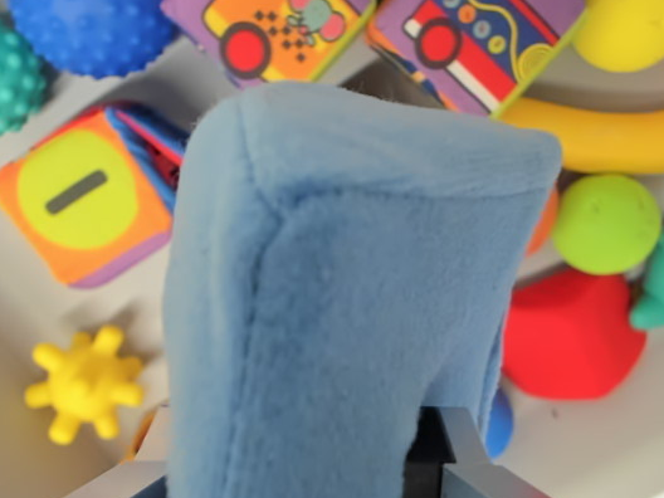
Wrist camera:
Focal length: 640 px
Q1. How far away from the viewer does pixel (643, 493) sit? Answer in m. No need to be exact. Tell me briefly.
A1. From where the picture was taken, pixel (643, 493) is about 0.41 m away.

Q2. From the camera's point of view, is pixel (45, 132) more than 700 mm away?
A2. No

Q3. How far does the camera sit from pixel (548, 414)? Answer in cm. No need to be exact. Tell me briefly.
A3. Looking through the camera, pixel (548, 414) is about 45 cm away.

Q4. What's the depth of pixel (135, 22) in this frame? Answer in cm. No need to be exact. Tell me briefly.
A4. Relative to the camera, pixel (135, 22) sits at a depth of 32 cm.

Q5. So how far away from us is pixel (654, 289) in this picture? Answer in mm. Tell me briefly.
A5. The distance from the camera to pixel (654, 289) is 404 mm.

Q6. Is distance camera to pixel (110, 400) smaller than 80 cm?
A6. Yes

